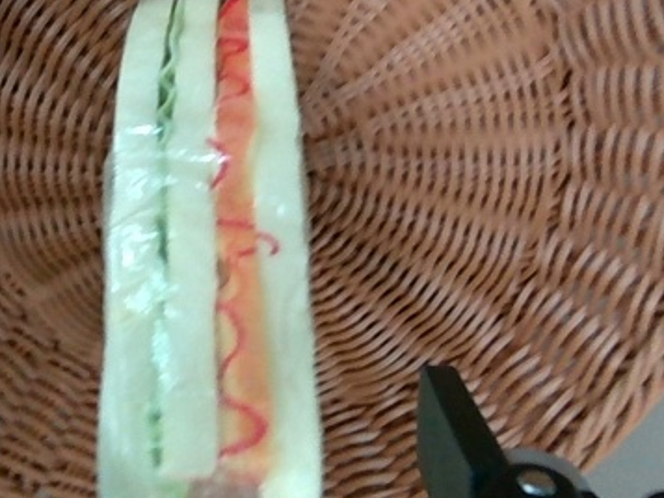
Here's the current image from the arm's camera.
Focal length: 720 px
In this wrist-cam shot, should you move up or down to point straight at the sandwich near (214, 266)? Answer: up
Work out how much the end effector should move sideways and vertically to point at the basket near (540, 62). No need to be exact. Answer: 10 cm right, 7 cm up
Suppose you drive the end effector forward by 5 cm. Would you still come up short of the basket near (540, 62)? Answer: yes
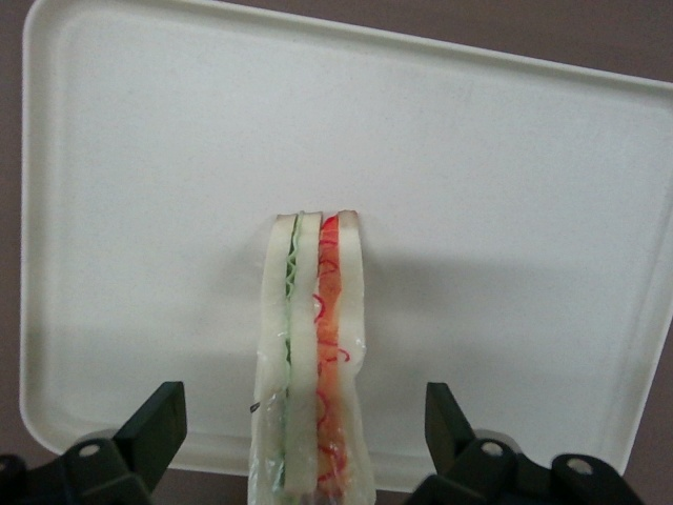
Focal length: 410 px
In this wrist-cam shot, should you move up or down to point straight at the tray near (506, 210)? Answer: up
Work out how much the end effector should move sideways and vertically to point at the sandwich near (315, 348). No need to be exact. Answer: 0 cm right, 1 cm up
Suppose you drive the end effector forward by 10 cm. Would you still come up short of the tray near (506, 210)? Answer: no
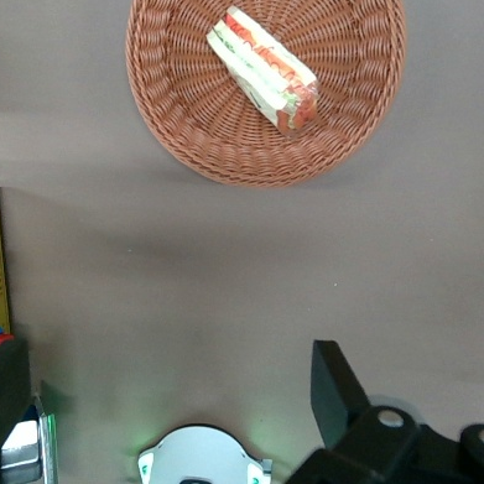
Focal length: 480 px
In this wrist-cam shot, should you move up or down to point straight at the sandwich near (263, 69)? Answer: up
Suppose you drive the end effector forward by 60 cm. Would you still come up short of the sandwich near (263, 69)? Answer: no
